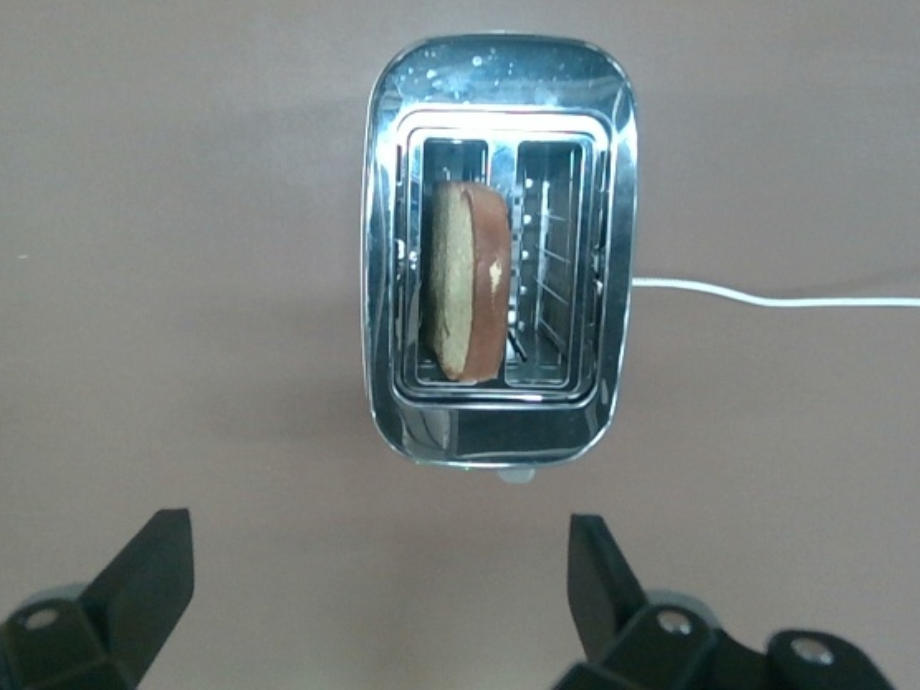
To get the tool pointing straight at the bread at (470, 222), which way do I go and by how much?
a) 3 cm to the right / 8 cm down
b) 3 cm to the right / 8 cm up
c) 3 cm to the left / 8 cm down
d) 3 cm to the left / 8 cm up
b
To get the tool pointing straight at the toaster at (522, 115), which way do I go and by how much?
a) 6 cm to the right / 14 cm up
b) 6 cm to the left / 14 cm up
c) 6 cm to the right / 14 cm down
d) 6 cm to the left / 14 cm down
a
Along the approach axis only, how far from the fingertips to the bread at (470, 222)?
a) 134 cm
b) 32 cm
c) 66 cm
d) 16 cm
d
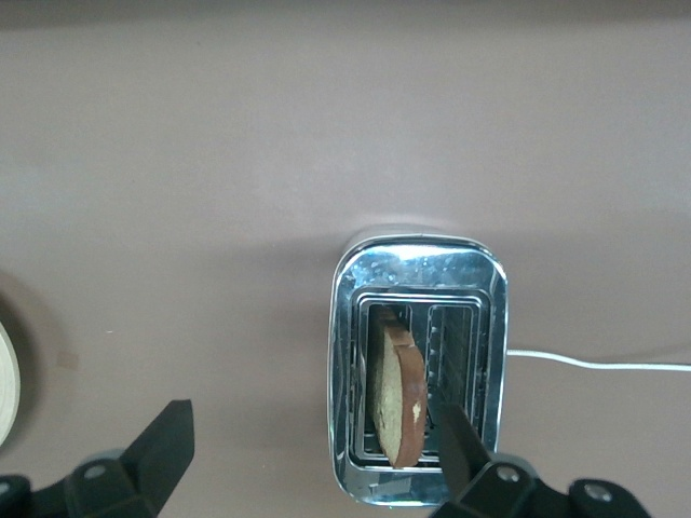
Along the approach axis only, how far from the fingertips to the bread at (396, 385)?
a) 4 cm
b) 16 cm
c) 8 cm
b
